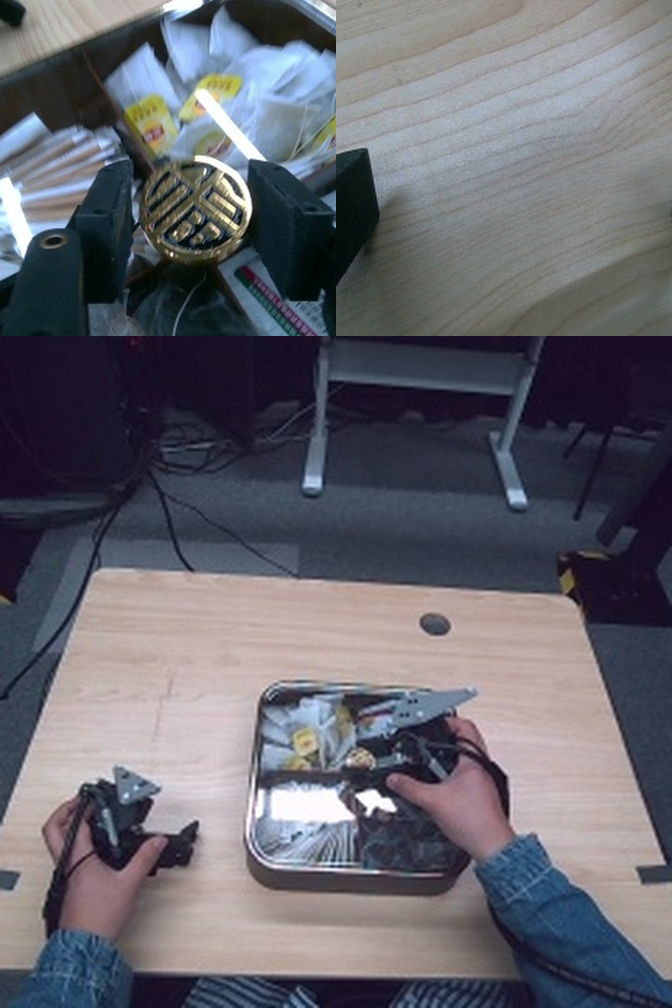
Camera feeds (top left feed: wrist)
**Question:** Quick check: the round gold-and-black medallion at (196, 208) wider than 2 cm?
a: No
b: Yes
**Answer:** b

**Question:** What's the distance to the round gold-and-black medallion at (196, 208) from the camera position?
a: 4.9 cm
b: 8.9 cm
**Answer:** b

